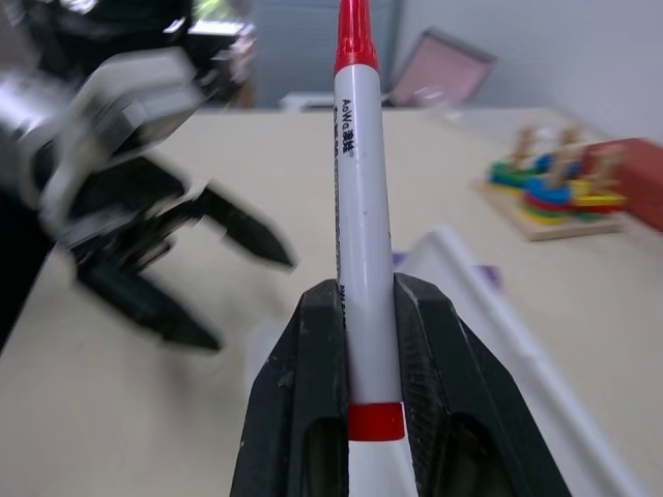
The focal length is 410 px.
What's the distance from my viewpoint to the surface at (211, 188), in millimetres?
Maybe 251 millimetres.
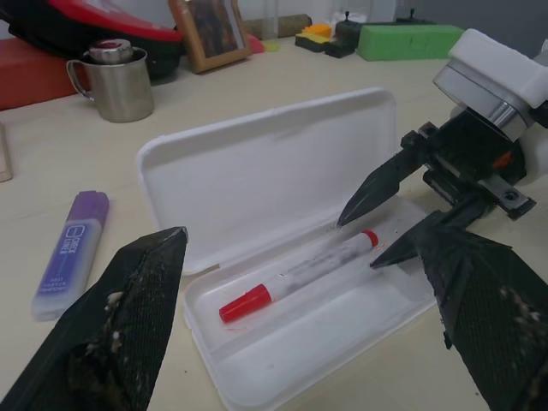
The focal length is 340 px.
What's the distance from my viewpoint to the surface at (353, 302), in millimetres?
Maybe 250 millimetres.
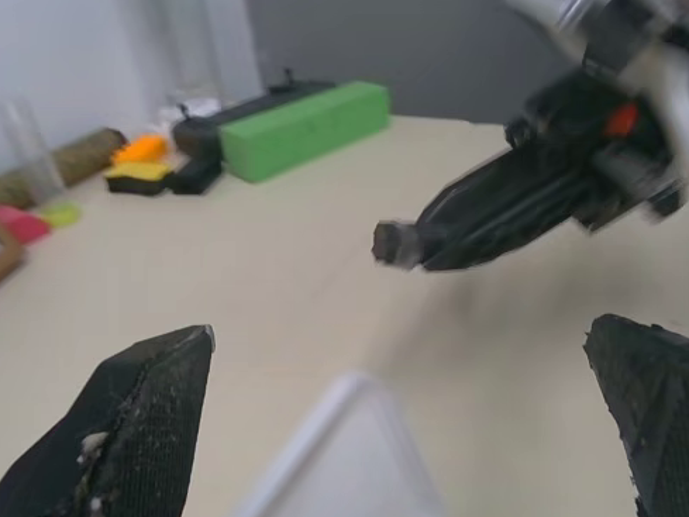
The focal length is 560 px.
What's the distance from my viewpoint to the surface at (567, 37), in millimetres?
Maybe 198 millimetres.
